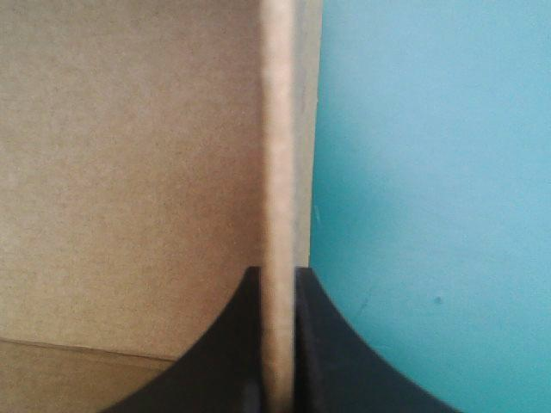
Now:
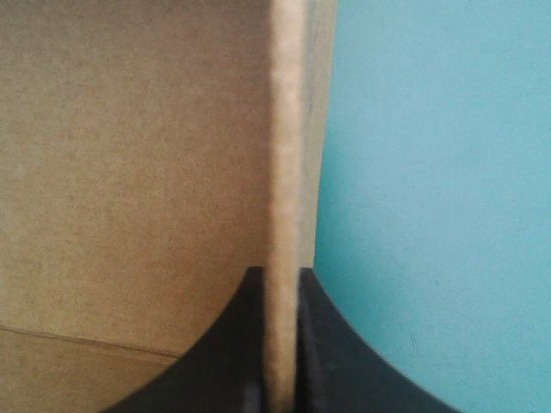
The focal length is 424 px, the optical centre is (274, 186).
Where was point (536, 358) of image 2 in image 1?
[439, 236]
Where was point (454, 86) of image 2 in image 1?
out of view
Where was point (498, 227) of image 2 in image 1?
[419, 80]
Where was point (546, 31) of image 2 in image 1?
out of view
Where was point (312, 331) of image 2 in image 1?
on the gripper
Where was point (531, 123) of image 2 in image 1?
out of view
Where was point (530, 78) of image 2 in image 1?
out of view
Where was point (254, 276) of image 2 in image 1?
on the gripper
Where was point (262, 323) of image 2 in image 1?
on the gripper
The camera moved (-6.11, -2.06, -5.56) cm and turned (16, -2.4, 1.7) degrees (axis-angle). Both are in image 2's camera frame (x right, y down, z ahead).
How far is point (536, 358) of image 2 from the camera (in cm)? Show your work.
Match in image 1: (439, 236)
Lens distortion: small
Without the rotation = (439, 236) rotated by (-16, 2.4, -1.7) degrees = (477, 360)
Shift in x = 477 - 536 = -59 px
Pixels from centre = 477 - 274 = 203 px
Depth = (focal length * move right - pixels from centre * move ahead) / shift = (424 * (-6.11) - 203 * (-5.56)) / (-59) = (-2590.64 - (-1128.68)) / (-59) = -1461.96 / (-59) = 24.8 cm
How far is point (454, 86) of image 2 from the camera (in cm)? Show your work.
Match in image 1: out of view, so can't triangulate
Depth ≈ 28.6 cm
